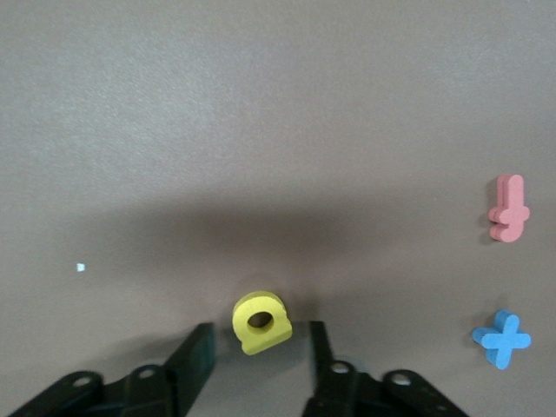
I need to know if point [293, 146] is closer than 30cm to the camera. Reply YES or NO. YES.
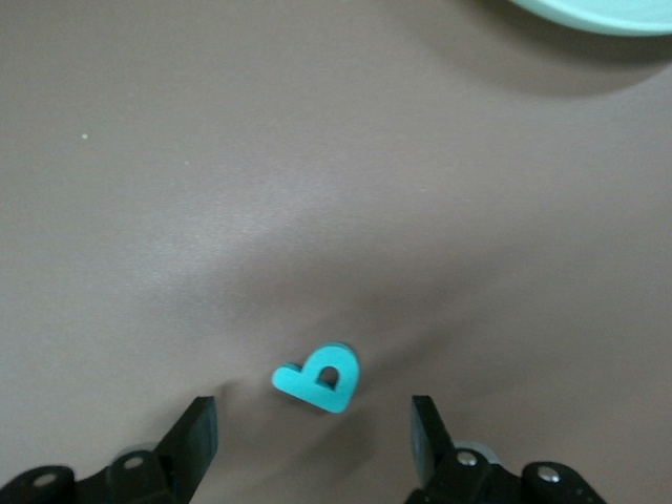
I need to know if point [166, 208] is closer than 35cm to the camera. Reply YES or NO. YES.
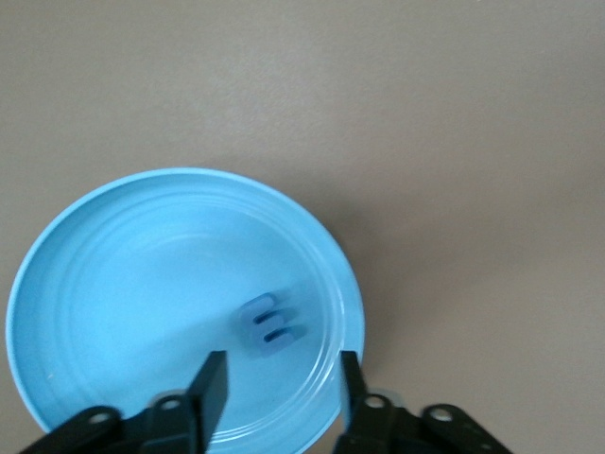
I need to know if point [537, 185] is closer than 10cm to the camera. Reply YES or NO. NO.
